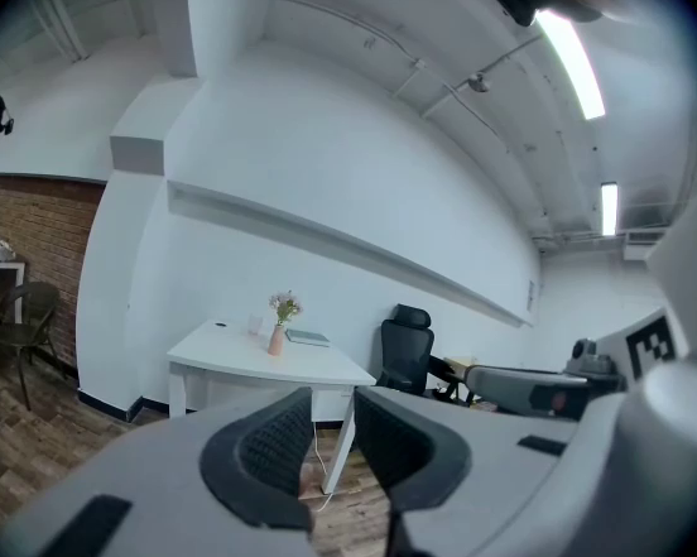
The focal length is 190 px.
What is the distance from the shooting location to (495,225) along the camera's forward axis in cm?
219.7

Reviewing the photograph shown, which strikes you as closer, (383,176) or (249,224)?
(249,224)

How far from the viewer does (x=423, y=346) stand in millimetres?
1482

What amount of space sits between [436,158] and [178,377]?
2.477m

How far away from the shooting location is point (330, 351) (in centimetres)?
102.7

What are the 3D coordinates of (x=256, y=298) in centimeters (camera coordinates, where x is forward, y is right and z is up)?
(110.8, -57.4, -12.4)

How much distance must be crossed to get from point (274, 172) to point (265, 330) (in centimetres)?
98.8

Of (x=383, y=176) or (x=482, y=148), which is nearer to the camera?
(x=383, y=176)

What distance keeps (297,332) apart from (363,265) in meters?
0.686

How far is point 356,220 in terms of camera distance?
125.5cm

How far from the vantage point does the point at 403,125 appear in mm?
1534

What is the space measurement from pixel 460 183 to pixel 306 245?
1.829 m

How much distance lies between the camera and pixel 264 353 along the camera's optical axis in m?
0.733

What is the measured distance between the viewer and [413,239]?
4.850 feet

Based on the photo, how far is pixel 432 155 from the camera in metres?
1.678

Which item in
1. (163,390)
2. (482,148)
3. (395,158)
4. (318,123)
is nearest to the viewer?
(163,390)

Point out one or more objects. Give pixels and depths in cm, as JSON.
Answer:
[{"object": "vase", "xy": [275, 340], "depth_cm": 75.0}]

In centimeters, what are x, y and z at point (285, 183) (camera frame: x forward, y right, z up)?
(105.4, -36.7, 57.9)
